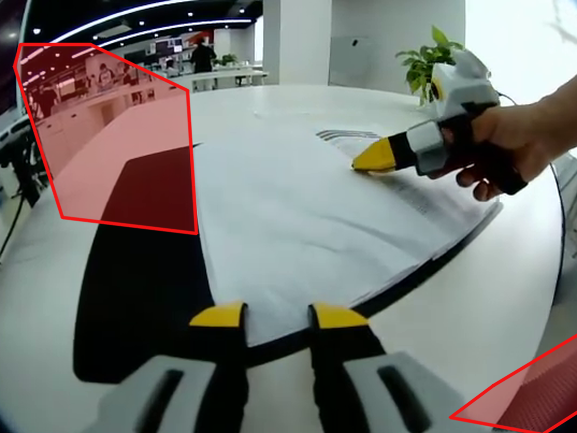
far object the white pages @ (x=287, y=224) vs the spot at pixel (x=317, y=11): the spot at pixel (x=317, y=11)
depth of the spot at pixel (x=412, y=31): 172 centimeters
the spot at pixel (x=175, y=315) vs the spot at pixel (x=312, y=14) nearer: the spot at pixel (x=175, y=315)
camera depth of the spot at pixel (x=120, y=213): 19 centimeters
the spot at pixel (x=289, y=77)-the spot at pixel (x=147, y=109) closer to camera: the spot at pixel (x=147, y=109)
